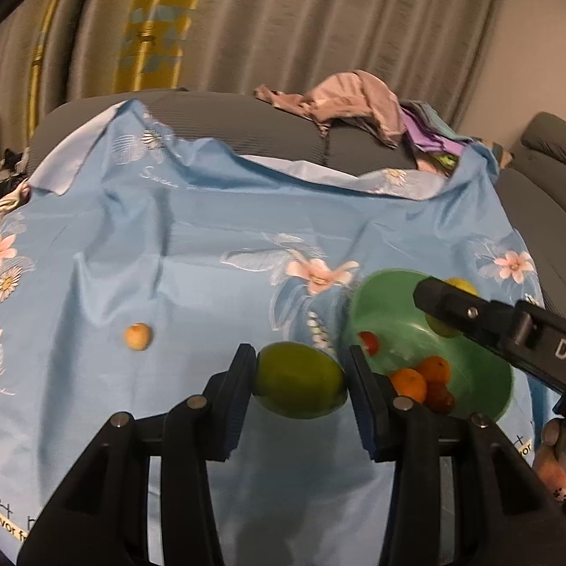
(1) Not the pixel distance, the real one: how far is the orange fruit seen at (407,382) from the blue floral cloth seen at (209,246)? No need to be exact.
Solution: about 0.29 m
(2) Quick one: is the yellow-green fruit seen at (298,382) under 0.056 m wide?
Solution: yes
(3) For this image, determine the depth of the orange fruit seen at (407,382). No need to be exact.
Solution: about 0.23 m
